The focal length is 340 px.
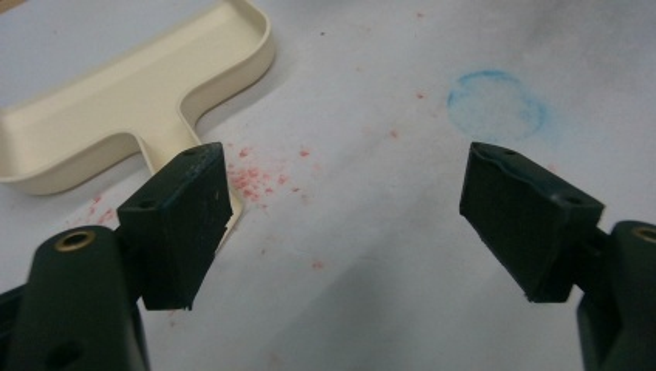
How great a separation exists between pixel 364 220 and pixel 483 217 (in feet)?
0.194

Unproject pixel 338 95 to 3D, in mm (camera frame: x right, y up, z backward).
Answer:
(5, 51, -188)

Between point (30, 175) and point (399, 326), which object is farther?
point (30, 175)

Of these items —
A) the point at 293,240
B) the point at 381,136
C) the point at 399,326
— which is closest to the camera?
the point at 399,326

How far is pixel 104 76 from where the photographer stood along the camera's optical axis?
22.8 cm

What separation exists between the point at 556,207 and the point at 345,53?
16.4 cm

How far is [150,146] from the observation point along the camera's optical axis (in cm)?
18.7

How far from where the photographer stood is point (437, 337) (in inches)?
4.67

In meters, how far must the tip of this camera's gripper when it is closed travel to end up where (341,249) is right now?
0.045

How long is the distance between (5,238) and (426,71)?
0.777 feet

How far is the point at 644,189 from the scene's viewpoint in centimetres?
13.5

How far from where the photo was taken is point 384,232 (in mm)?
142

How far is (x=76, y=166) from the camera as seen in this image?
17.0cm

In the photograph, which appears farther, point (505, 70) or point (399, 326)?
point (505, 70)

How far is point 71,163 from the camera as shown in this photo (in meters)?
0.168

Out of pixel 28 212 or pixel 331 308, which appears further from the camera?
pixel 28 212

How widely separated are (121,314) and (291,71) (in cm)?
17.6

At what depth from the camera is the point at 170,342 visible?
0.130 m

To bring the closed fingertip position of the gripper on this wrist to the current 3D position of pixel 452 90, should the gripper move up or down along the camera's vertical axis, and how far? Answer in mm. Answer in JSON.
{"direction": "up", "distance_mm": 46}

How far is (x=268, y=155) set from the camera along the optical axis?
173 millimetres

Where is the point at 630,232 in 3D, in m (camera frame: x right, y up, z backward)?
(0.062, -0.010, -0.068)

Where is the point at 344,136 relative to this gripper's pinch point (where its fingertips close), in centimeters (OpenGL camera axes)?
(0.3, 2.0, -6.4)

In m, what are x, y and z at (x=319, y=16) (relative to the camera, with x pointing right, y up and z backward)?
(-0.006, 0.116, -0.229)

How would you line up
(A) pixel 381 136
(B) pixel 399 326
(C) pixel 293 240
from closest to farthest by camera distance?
(B) pixel 399 326
(C) pixel 293 240
(A) pixel 381 136

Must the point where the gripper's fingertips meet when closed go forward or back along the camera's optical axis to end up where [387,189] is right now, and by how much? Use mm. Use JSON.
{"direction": "forward", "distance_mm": 45}

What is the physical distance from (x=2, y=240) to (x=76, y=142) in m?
0.062
